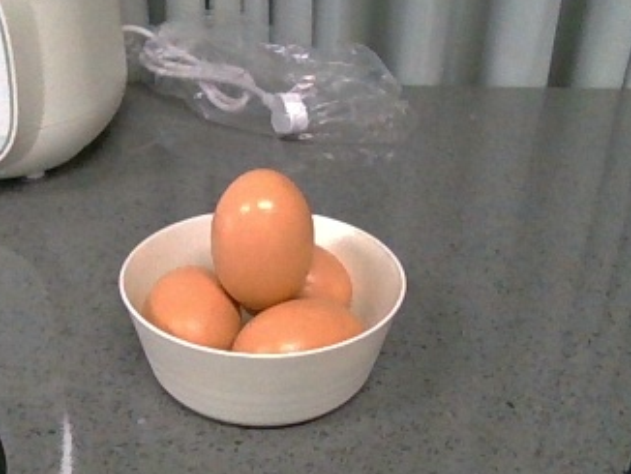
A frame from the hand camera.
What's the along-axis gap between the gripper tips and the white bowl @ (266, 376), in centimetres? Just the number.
15.1
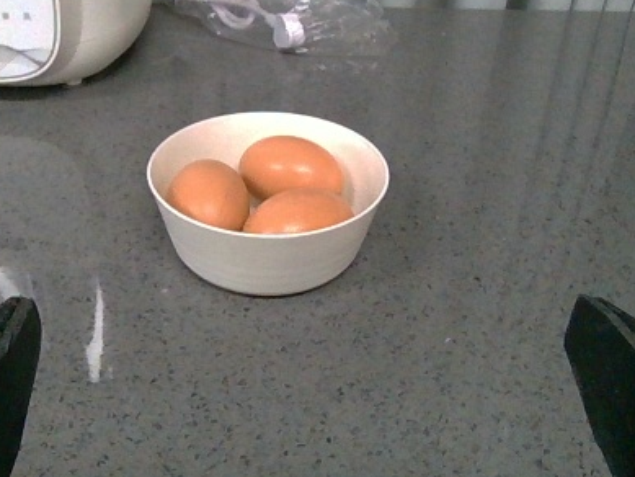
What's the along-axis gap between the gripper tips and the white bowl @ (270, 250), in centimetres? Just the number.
14.9
